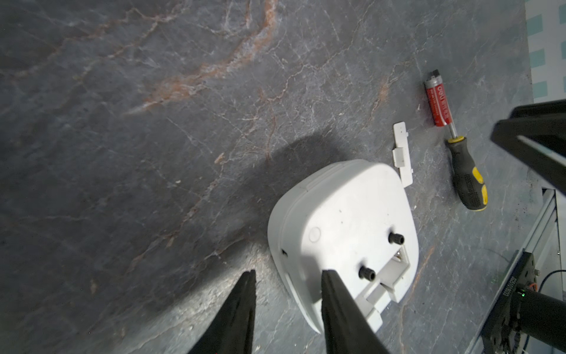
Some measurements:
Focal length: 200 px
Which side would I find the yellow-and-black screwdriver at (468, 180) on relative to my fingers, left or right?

Right.

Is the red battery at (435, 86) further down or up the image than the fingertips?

Up.

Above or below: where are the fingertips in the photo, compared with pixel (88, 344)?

Above.

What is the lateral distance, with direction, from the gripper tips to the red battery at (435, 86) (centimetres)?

Right 15.2 cm.

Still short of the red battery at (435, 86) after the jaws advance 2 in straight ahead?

Yep.

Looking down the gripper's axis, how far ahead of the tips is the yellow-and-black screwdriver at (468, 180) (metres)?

Approx. 0.130 m.

